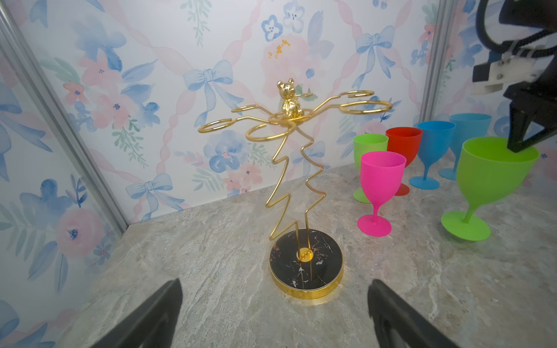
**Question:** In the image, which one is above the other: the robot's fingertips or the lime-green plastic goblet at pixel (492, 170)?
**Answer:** the lime-green plastic goblet at pixel (492, 170)

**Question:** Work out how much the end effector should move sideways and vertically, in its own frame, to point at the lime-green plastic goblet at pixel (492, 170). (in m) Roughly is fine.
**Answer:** right 0.34 meters, down 0.04 meters

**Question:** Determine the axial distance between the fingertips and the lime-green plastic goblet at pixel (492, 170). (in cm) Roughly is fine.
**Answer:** 21 centimeters

